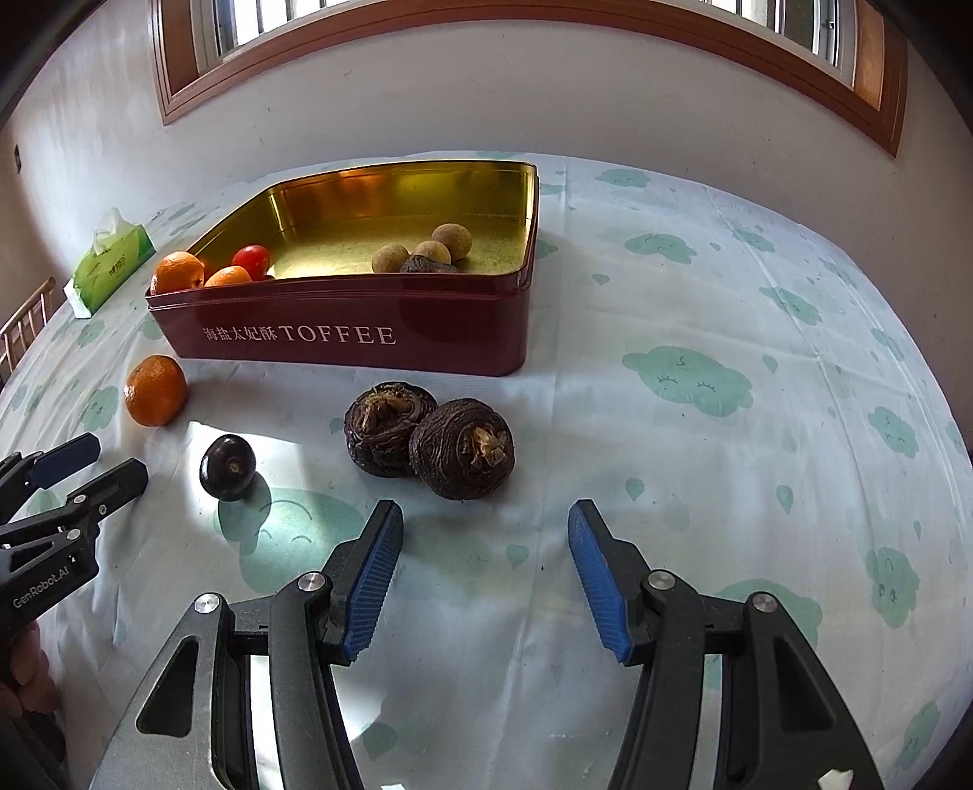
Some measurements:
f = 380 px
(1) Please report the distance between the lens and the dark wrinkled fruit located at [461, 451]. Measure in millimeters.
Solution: 117 mm
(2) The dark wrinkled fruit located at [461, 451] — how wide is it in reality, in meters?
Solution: 0.033 m
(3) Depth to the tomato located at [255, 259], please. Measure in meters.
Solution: 0.215 m
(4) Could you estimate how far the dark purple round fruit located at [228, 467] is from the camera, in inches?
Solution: 4.7 in
